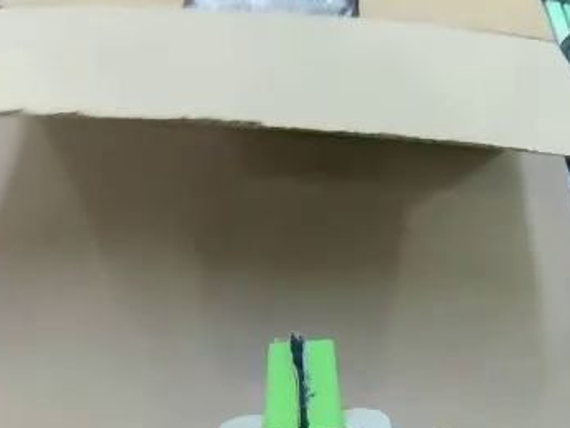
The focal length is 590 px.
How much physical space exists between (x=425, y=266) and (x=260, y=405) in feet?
0.44

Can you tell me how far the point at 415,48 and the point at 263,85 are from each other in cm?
9.5

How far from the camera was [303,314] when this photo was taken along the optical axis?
346 mm

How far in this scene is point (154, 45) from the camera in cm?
29.6

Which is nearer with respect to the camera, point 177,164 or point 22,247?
point 22,247

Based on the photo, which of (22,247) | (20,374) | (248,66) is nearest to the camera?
(248,66)

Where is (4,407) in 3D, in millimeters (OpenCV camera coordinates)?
(-161, 111, 305)

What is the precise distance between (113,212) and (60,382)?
4.60 inches

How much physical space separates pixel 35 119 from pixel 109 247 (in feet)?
0.43

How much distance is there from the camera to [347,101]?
258 mm

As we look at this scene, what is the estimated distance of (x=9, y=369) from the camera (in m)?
0.32

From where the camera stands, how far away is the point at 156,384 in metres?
0.32

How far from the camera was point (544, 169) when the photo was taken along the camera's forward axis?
41.4 centimetres

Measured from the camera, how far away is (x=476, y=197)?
1.300ft

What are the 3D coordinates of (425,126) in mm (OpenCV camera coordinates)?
(59, -37, 245)

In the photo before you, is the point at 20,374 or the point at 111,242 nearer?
the point at 20,374

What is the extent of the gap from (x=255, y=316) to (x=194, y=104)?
14.4 centimetres

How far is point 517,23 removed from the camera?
344 mm

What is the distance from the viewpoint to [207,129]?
41.6 centimetres

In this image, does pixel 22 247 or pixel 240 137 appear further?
pixel 240 137

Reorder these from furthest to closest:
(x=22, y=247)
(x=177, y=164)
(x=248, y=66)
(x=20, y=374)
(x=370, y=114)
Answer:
1. (x=177, y=164)
2. (x=22, y=247)
3. (x=20, y=374)
4. (x=248, y=66)
5. (x=370, y=114)

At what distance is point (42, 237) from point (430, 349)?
254mm

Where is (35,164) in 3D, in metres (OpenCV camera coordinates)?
(-0.176, -0.036, 0.395)
